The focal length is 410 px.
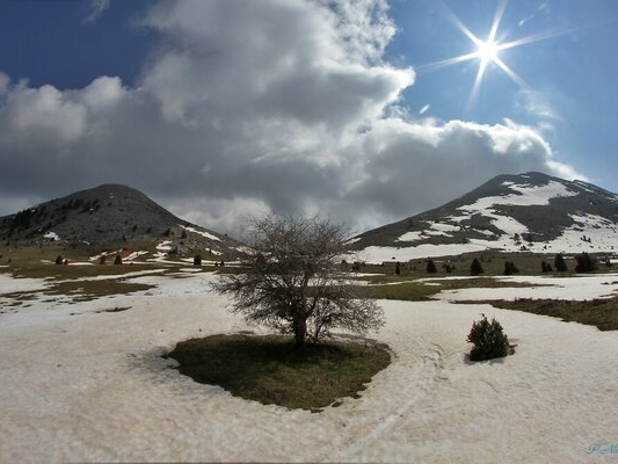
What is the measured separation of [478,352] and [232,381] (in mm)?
13739

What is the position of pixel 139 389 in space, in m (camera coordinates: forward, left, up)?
(18.36, 7.41, -6.91)

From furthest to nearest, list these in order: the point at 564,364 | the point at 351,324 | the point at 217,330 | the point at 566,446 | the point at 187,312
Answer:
1. the point at 187,312
2. the point at 217,330
3. the point at 351,324
4. the point at 564,364
5. the point at 566,446

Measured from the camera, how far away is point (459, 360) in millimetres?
23301

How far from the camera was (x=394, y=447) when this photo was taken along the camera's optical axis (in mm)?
13402

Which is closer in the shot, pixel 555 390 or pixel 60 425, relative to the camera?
pixel 60 425

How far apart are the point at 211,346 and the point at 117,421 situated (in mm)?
12018

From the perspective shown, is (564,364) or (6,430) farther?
(564,364)

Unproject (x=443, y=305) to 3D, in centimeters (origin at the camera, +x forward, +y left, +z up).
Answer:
(4458, -1475, -811)

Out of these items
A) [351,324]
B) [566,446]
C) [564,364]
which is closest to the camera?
[566,446]

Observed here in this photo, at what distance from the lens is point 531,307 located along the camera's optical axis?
123 feet

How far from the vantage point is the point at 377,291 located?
57879mm

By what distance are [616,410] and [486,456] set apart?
20.5 feet

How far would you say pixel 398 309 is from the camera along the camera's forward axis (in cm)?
4303

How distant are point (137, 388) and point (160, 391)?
1172 mm

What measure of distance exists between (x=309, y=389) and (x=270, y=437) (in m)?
5.51

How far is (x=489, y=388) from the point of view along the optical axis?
1830cm

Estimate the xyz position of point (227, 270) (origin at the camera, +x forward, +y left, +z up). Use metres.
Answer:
(27.00, 5.26, -2.55)

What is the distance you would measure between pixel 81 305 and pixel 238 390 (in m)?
30.5

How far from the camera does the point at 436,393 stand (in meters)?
18.2

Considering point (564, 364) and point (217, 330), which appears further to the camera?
point (217, 330)

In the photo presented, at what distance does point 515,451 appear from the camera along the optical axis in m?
12.6

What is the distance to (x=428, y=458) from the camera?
1256 centimetres
